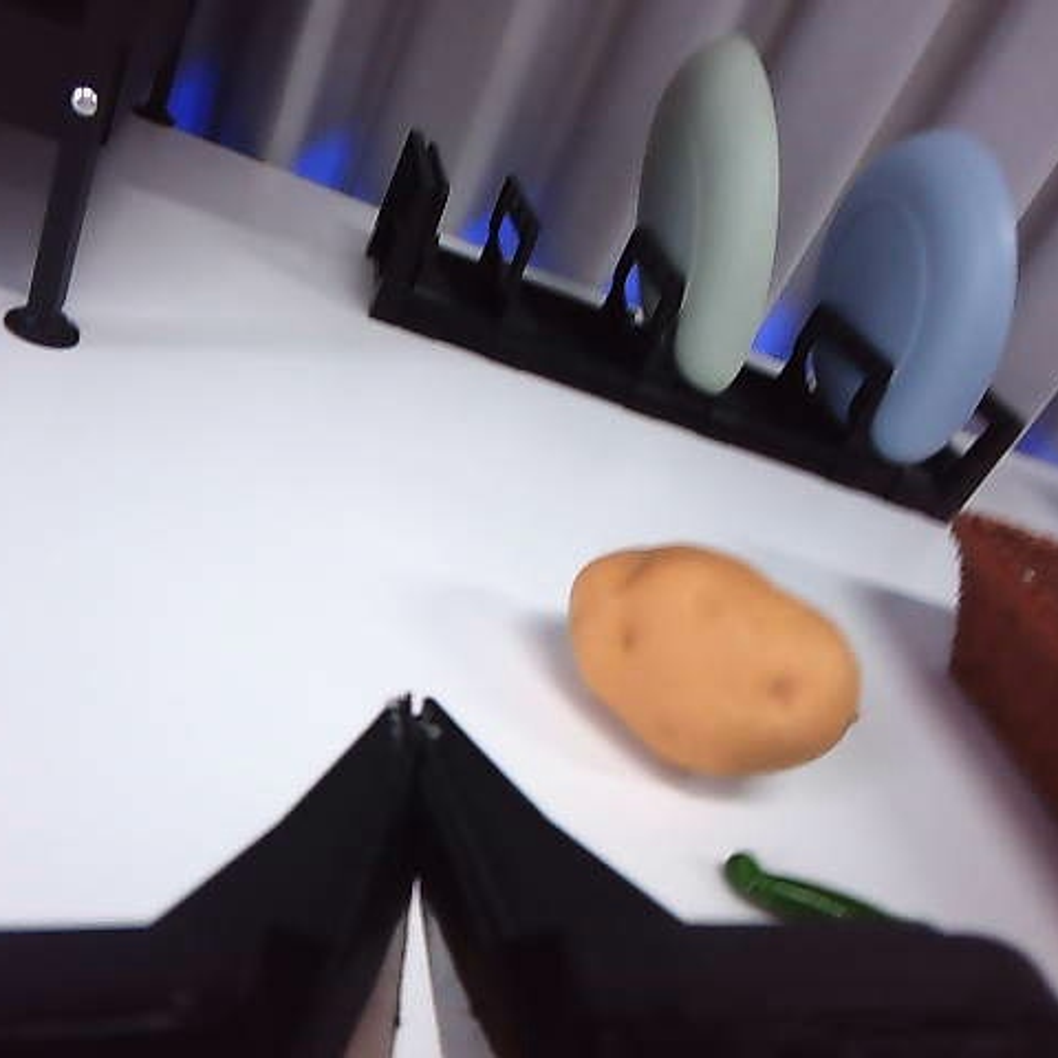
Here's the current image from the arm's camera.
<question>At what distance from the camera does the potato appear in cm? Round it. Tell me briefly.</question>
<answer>Seen from the camera, the potato lies at a depth of 29 cm.</answer>
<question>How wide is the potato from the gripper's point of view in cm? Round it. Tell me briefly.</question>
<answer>From the image, the width of the potato is estimated at 6 cm.</answer>
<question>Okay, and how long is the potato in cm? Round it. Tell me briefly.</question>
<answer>The true length of the potato, not its pixel size, is 9 cm.</answer>
